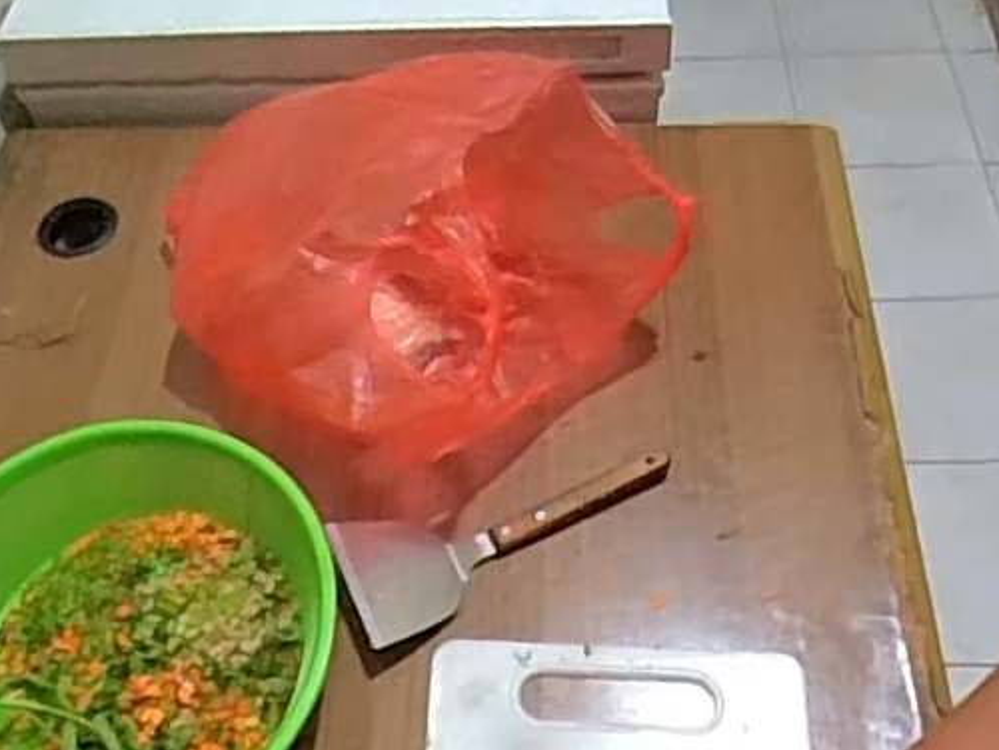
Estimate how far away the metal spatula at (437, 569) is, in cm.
73.7
